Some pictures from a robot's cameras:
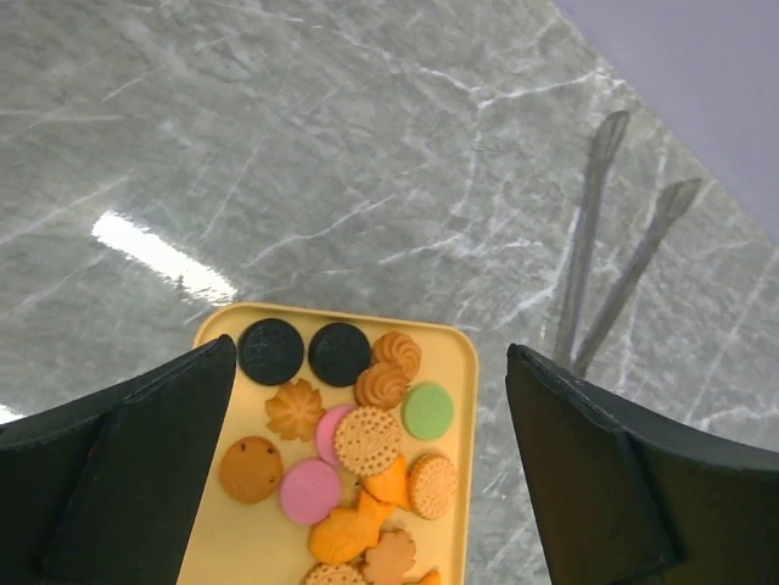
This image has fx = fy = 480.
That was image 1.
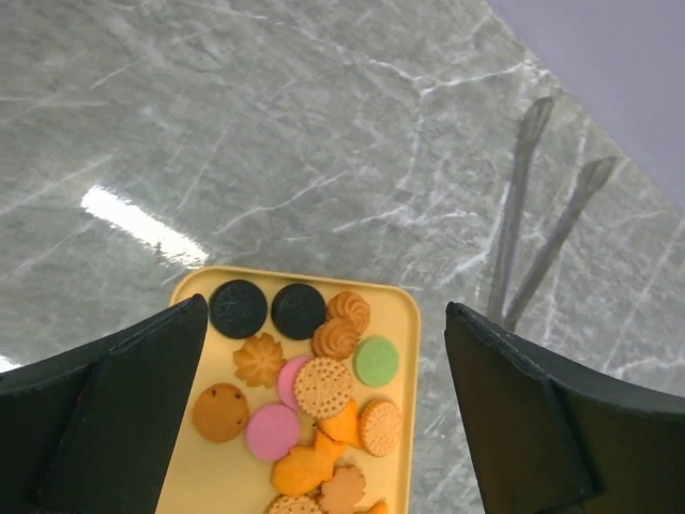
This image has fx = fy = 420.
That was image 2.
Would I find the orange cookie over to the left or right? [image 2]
left
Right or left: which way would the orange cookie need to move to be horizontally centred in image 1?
right
